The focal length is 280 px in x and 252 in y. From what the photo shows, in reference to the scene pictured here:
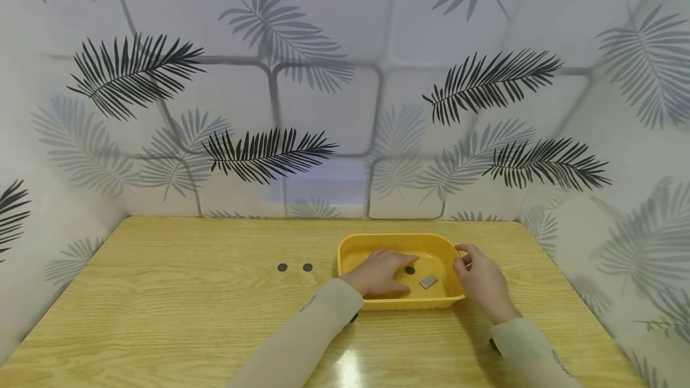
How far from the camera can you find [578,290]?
0.57 m

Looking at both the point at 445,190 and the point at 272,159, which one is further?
the point at 445,190

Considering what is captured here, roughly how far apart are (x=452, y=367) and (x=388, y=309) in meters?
0.14

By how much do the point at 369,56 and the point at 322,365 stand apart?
565 mm

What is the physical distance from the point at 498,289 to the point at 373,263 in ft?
0.68

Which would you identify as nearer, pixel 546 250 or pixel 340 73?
pixel 340 73

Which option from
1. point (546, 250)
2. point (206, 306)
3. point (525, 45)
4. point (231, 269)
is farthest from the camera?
point (546, 250)

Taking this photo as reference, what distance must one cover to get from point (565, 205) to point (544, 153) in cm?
13.6

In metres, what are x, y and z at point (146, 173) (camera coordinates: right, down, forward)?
(-0.420, -0.051, 0.592)

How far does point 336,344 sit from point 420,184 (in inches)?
15.89

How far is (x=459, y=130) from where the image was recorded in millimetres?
562

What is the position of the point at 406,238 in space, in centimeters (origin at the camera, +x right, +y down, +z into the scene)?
(13.5, 10.5, 59.8)

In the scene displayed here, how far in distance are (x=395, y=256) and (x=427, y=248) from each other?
4.62 inches

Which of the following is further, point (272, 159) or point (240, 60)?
point (272, 159)

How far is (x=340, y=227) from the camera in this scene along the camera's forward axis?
687mm

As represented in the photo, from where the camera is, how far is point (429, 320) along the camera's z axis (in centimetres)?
50.5

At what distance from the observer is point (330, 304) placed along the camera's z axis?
40.8 cm

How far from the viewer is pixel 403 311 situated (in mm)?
509

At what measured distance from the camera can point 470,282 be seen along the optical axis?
0.47 m

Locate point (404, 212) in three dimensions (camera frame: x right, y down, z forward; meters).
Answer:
(0.150, 0.048, 0.692)

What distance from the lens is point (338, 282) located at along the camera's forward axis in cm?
43.7

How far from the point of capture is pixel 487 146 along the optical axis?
584mm

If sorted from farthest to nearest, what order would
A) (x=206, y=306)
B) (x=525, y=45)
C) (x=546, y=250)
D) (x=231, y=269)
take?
(x=546, y=250) → (x=231, y=269) → (x=206, y=306) → (x=525, y=45)
